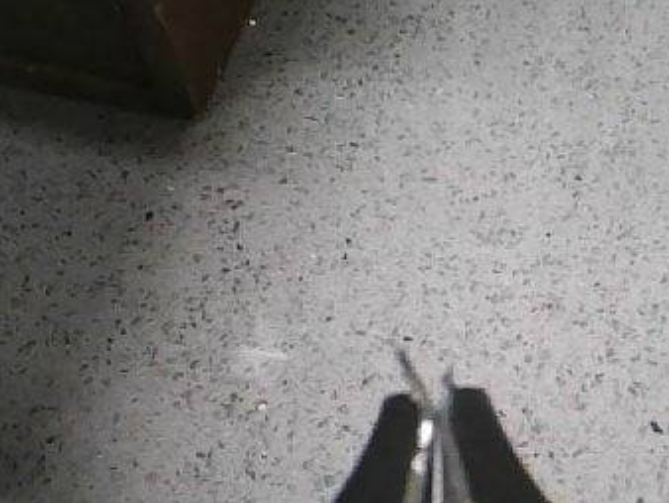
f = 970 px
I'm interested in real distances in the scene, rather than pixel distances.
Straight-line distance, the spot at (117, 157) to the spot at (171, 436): 9.5 cm.
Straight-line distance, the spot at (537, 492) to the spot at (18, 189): 25.9 cm.
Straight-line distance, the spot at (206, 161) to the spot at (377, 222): 5.9 cm.
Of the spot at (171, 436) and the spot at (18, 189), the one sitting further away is the spot at (18, 189).
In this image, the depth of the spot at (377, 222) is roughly 29.8 cm.
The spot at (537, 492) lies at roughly 8.9 cm from the camera.
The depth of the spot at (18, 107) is 33.1 cm.
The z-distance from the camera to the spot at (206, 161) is 31.4 cm.
